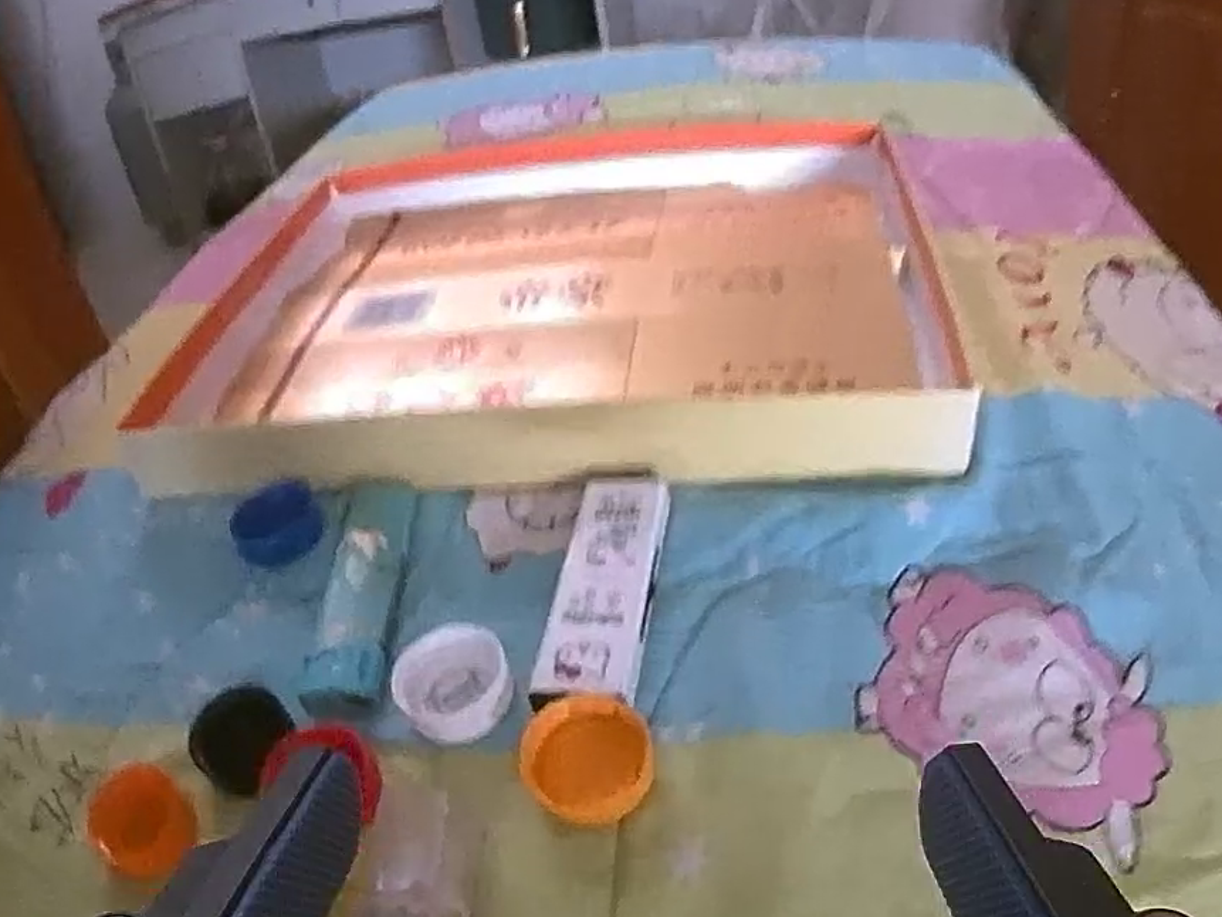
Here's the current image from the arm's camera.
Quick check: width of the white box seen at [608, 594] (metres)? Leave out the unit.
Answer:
0.026
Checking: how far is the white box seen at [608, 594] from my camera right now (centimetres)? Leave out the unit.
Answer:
22.9
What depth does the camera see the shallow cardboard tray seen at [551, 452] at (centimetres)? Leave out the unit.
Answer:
26.6
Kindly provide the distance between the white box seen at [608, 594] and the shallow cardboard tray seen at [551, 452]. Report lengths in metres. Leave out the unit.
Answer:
0.058
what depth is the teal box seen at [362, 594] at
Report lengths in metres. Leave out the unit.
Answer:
0.243
